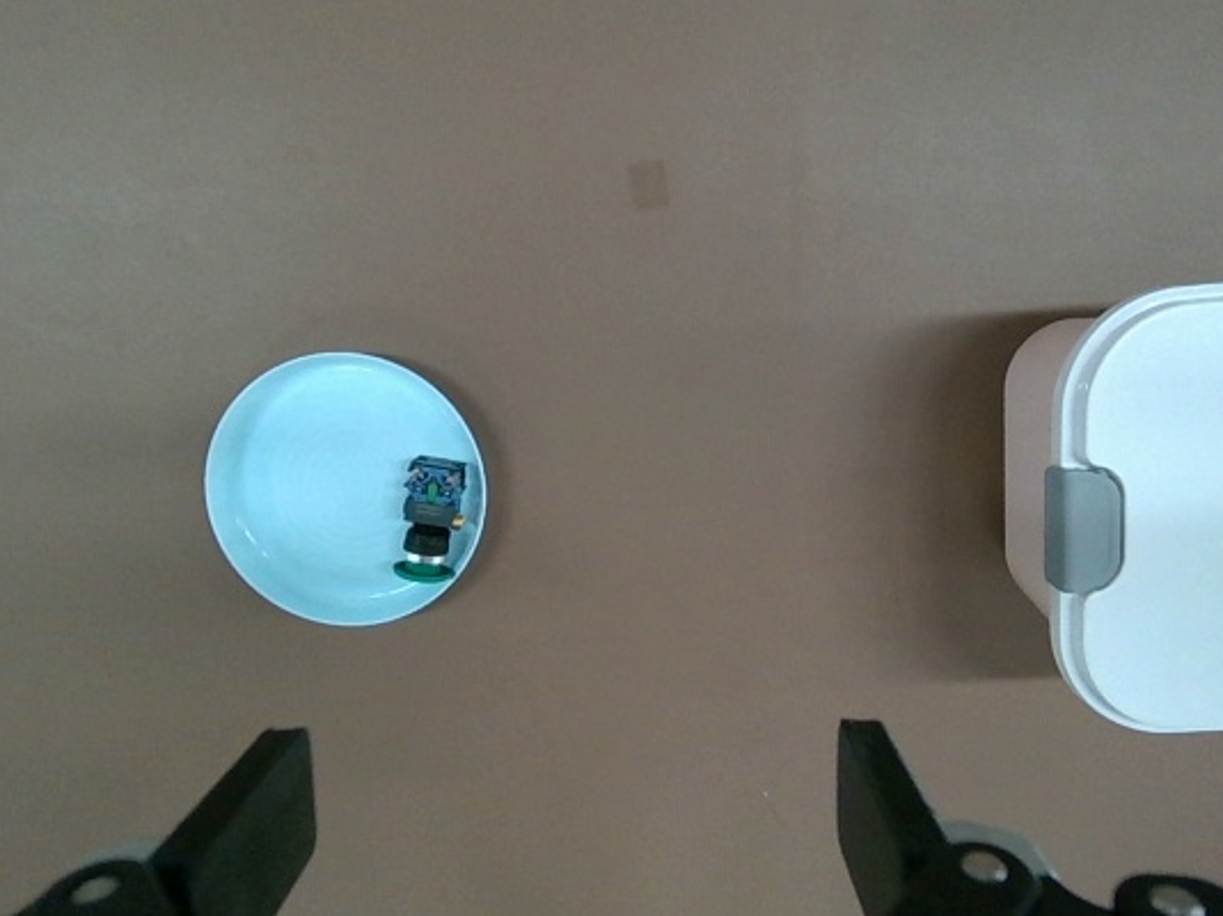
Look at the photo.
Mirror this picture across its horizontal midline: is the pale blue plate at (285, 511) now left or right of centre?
left
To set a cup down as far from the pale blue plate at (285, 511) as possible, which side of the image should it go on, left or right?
right
